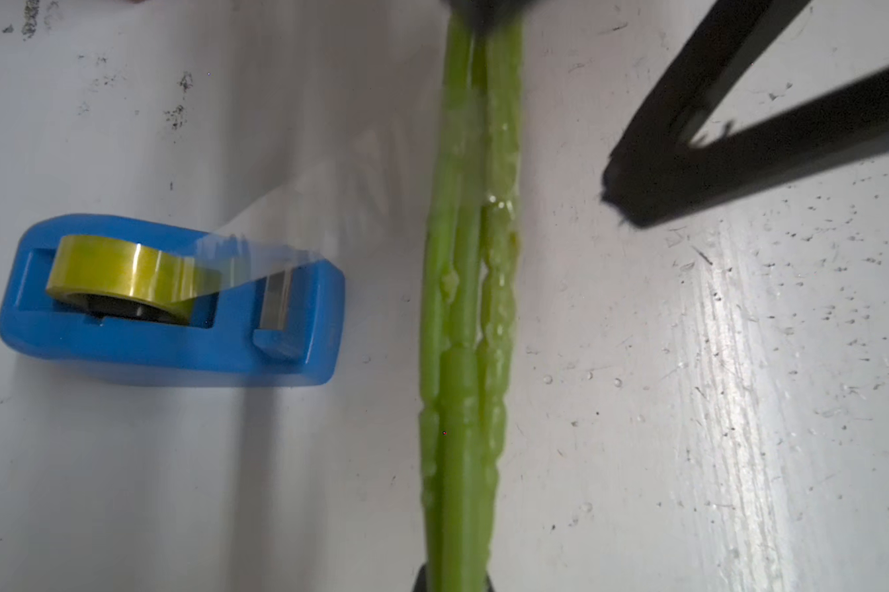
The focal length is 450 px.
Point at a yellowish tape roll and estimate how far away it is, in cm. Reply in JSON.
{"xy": [110, 275], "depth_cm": 15.2}
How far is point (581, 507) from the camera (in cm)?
18.1
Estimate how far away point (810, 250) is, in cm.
19.7
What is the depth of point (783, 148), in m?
0.072
